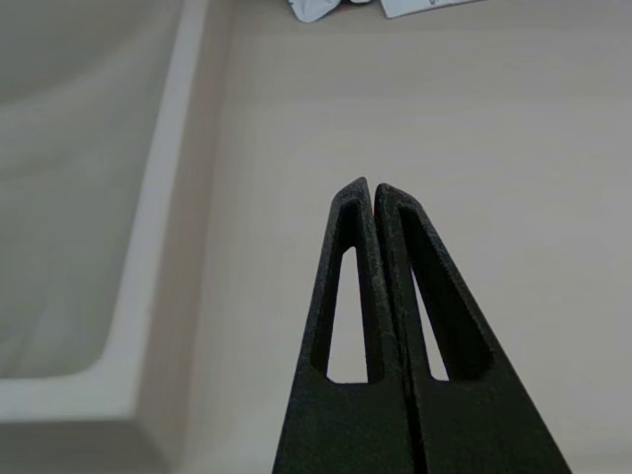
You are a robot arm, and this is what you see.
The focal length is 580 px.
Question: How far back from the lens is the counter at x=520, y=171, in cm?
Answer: Estimated at 32.7 centimetres.

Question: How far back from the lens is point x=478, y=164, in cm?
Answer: Estimated at 33.1 centimetres.

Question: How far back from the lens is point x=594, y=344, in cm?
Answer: Estimated at 26.2 centimetres.

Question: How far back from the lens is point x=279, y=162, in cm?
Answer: Estimated at 33.9 centimetres.

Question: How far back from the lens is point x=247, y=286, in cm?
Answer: Estimated at 29.0 centimetres.

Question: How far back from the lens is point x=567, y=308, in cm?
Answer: Estimated at 27.4 centimetres.

